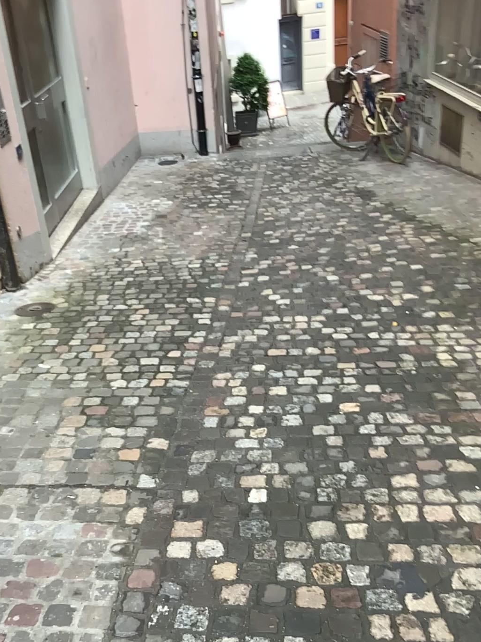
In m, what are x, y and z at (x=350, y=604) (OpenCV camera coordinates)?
(0.32, 0.82, 2.16)

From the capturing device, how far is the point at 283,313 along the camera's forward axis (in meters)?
4.46

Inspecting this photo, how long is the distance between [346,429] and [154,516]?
37.6 inches

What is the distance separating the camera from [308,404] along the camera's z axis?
338cm

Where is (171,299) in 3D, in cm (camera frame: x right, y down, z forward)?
(-44, -14, 481)

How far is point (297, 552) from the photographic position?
7.87ft

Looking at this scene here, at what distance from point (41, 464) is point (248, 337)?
5.05ft

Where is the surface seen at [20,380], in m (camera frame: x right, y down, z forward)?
(-1.10, 0.29, 3.69)

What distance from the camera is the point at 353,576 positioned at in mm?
2276

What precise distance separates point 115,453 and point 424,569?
1.31 meters

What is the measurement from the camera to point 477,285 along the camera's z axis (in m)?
4.87

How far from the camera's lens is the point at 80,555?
2.41m

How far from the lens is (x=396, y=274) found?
5.04 metres

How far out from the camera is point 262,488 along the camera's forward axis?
276 cm

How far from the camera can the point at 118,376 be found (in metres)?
3.71
